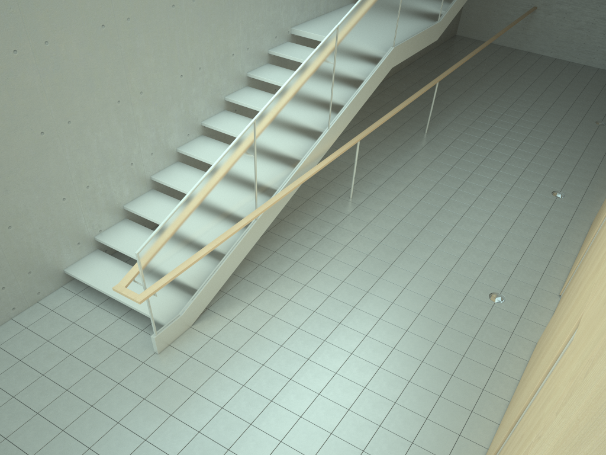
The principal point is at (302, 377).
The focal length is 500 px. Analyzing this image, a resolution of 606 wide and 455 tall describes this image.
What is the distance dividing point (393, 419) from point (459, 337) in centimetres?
138

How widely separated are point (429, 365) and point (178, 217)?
2775 mm

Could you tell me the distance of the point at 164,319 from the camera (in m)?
4.85

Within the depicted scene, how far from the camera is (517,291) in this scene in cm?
595

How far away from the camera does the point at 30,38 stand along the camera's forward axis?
4169 millimetres

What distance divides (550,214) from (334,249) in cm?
329

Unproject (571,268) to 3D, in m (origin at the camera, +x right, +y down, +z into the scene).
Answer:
(3.28, -1.33, 6.13)

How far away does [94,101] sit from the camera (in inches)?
194

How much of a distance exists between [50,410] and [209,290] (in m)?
1.91

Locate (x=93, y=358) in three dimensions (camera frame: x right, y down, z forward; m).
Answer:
(-2.04, -0.20, 4.90)

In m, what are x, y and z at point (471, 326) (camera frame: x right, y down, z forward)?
(1.84, -0.56, 5.49)

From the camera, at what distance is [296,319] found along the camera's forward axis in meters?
5.42

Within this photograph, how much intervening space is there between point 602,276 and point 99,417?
154 inches

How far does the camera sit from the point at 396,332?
17.6 ft

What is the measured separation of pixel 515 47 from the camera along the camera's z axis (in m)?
12.0

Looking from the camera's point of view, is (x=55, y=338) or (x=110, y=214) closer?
(x=55, y=338)

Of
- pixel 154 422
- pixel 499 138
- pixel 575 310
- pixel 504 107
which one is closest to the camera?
pixel 575 310

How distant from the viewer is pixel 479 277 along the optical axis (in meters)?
6.08

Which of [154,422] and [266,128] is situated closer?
[154,422]

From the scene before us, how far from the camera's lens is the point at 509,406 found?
181 inches

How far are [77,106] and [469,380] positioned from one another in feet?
15.1

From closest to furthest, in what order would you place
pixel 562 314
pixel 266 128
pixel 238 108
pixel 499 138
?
pixel 562 314
pixel 266 128
pixel 238 108
pixel 499 138

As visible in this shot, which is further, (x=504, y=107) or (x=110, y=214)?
(x=504, y=107)
